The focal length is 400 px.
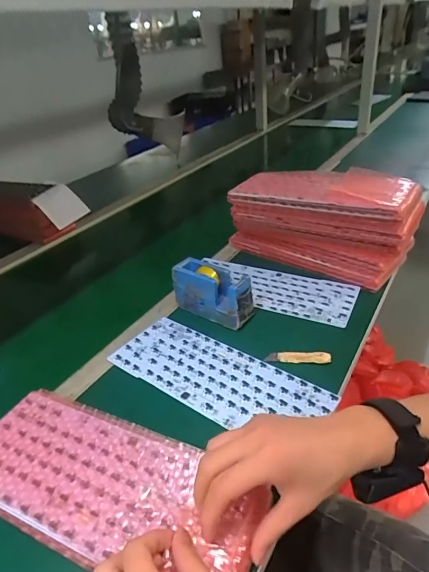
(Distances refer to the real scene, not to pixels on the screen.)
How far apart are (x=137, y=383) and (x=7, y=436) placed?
16.5cm

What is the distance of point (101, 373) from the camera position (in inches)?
22.53

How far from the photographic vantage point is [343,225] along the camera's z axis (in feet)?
2.215

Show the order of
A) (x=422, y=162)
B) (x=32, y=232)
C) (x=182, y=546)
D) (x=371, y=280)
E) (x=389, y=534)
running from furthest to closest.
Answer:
(x=422, y=162) → (x=32, y=232) → (x=371, y=280) → (x=389, y=534) → (x=182, y=546)

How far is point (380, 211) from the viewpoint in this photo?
63.3 cm

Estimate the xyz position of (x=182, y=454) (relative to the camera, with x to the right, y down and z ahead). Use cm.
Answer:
(-3.3, 17.6, 41.9)

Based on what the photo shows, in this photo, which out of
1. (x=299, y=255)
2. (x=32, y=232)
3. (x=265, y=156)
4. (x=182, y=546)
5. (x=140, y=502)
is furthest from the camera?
(x=265, y=156)

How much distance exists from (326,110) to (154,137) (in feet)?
5.076

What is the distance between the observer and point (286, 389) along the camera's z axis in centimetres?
51.8

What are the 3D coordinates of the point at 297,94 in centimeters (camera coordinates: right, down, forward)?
(44.6, -103.3, 218.3)

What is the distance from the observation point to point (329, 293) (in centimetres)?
69.2

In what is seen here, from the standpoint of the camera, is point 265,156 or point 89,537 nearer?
point 89,537

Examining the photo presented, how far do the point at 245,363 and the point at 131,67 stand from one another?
1.059 m

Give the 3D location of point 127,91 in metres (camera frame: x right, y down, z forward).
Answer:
(-0.278, -0.624, 1.297)

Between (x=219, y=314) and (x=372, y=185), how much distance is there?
33.6 centimetres

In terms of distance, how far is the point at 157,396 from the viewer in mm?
529

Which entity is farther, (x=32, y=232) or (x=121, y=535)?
(x=32, y=232)

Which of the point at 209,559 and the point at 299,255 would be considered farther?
the point at 299,255

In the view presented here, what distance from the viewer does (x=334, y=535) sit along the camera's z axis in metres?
0.502

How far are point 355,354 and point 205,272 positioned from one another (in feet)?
0.837

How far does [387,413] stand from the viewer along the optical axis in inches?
14.81

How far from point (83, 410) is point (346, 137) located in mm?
1836

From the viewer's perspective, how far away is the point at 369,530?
49.1 cm
